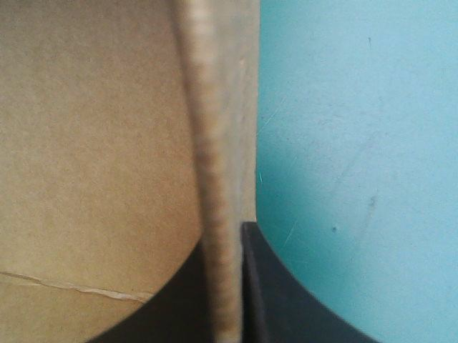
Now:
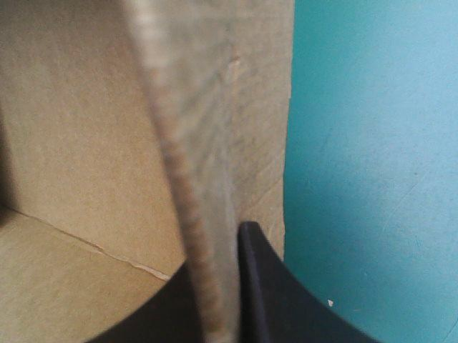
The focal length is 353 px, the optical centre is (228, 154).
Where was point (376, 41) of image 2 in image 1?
out of view
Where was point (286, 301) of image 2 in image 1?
on the gripper
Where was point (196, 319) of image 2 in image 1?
on the gripper
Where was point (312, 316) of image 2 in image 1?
on the gripper
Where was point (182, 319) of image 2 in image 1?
on the gripper
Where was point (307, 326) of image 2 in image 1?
on the gripper
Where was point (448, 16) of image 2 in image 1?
out of view
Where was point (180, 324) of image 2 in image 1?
on the gripper
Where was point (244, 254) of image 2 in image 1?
on the gripper
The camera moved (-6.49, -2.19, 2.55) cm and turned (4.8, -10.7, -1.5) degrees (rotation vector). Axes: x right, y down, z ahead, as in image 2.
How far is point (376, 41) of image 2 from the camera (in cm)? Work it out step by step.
In image 1: out of view, so can't triangulate
Estimated depth ≈ 34.3 cm
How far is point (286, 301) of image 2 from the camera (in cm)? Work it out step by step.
In image 1: it moves with the camera, so can't triangulate
Estimated depth ≈ 7.4 cm
